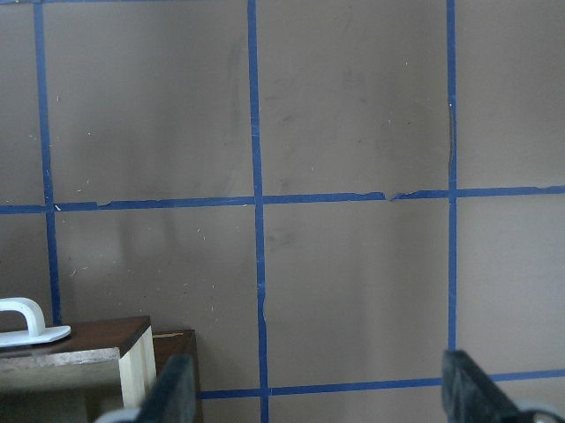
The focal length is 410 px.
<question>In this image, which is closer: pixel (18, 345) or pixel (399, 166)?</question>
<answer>pixel (18, 345)</answer>
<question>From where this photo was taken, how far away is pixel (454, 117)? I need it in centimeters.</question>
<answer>49.6</answer>
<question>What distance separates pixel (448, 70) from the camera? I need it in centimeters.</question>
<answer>49.1</answer>
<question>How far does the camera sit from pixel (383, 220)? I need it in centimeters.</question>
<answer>50.1</answer>
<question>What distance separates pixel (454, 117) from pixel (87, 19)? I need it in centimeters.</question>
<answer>44.3</answer>
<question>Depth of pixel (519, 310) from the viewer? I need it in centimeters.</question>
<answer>51.9</answer>
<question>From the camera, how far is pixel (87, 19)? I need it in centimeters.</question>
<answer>46.5</answer>
